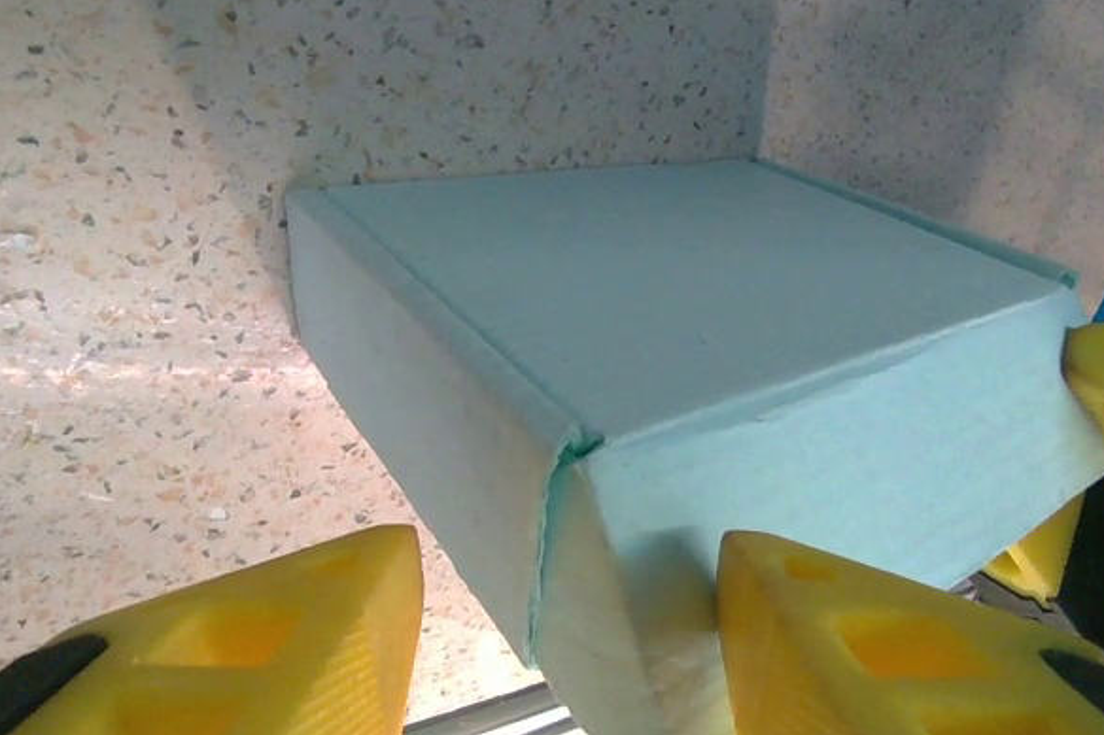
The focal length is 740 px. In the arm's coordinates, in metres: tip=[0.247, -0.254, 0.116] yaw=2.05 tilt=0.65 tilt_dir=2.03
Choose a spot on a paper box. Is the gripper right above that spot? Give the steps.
Paper box: at (605, 369)
Where the gripper would land: (545, 544)
Offset right in the picture: about 0.018 m
Offset up in the picture: about 0.015 m
Picture right, in the arm's axes = (cos(yaw), sin(yaw)) = (cos(2.05), sin(2.05)) = (-0.461, 0.887)
Picture up, in the arm's axes = (-sin(yaw), cos(yaw)) = (-0.887, -0.461)
Move = offset right * picture right + offset up * picture up = 0.018 * (-0.461, 0.887) + 0.015 * (-0.887, -0.461) = (-0.022, 0.009) m
Target = tip + move = (0.247, -0.254) + (-0.022, 0.009) = (0.225, -0.245) m
Length of the move = sqrt((-0.022)^2 + 0.009^2) = 0.024 m
Lined up (within 0.02 m)? 0.024 >= 0.02, so no
